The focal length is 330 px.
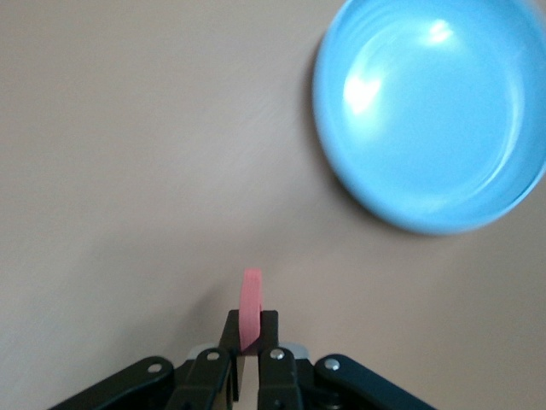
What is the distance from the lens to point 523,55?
26.2 cm

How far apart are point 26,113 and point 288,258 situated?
0.681 feet

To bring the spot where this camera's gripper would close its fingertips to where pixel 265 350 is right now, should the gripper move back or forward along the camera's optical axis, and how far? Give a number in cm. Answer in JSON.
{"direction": "back", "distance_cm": 4.4}

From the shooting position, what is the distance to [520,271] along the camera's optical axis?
0.277m

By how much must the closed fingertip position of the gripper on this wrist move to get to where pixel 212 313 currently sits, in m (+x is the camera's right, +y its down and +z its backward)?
(-0.035, 0.017, -0.074)

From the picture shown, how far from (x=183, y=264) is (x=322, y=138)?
5.20 inches

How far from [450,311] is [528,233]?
9.7cm

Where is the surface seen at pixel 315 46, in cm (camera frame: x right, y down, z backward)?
(3.1, -12.3, -25.2)

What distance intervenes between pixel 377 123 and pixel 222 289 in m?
0.171

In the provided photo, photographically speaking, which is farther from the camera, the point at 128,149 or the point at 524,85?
the point at 524,85

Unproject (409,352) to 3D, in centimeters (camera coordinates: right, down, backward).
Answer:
(10.7, 11.6, -26.1)

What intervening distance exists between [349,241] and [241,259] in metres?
0.083

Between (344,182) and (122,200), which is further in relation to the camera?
(344,182)

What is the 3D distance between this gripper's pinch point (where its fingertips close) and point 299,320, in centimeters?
9.3

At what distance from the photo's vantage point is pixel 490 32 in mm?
264

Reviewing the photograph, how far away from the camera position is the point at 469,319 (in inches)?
10.61

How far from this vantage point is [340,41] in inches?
9.42

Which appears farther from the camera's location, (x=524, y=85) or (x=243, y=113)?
(x=524, y=85)

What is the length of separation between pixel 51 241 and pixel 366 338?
0.239m

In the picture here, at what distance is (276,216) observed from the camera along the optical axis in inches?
9.68

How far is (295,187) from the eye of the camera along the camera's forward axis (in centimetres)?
24.8

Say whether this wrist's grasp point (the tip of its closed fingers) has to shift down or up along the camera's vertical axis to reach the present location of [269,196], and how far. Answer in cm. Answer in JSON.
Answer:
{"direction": "up", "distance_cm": 6.7}

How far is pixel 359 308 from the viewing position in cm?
25.5

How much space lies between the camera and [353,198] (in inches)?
10.03

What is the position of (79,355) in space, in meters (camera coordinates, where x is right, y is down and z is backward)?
(-0.134, 0.102, -0.224)
